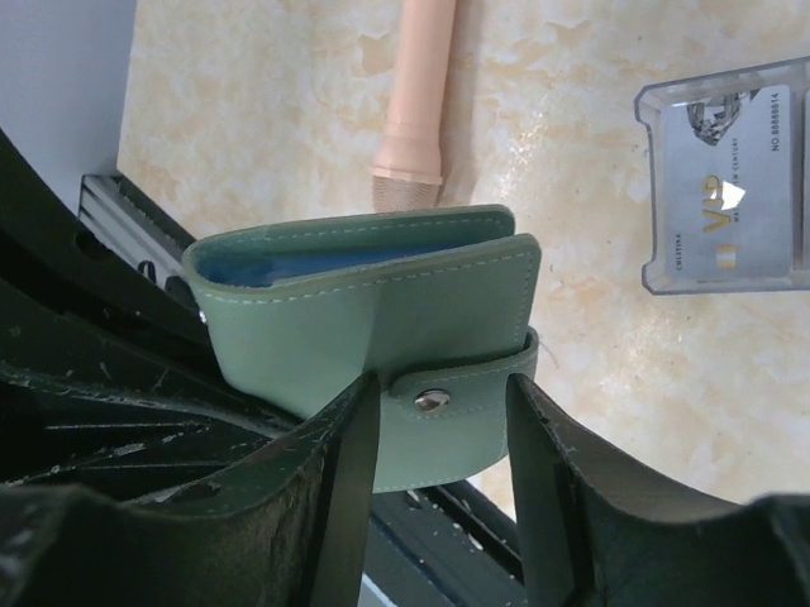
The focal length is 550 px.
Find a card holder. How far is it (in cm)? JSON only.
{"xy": [391, 296], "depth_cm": 11.9}
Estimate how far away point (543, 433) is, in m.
0.10
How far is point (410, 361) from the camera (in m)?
0.14
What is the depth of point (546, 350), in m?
0.36
